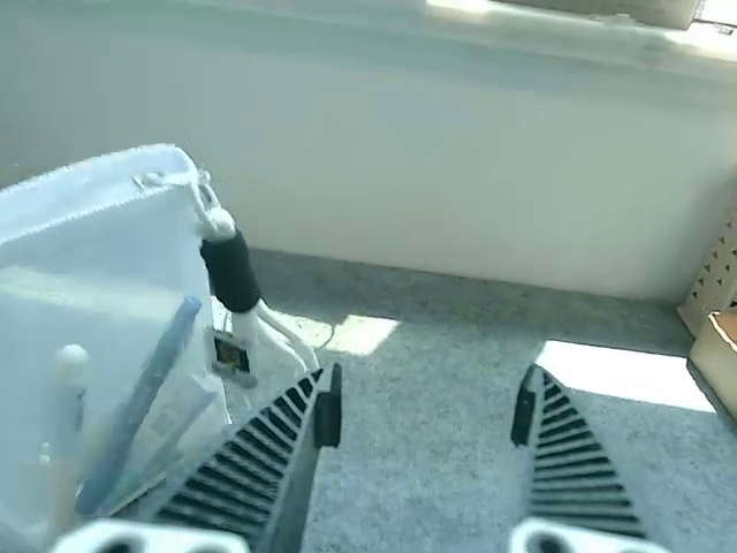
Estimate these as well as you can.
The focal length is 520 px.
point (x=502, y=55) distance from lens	44.6 centimeters.
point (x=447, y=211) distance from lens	52.8 centimeters.
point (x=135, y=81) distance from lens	48.1 centimeters.
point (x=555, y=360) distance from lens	46.2 centimeters.
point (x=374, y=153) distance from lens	50.1 centimeters.
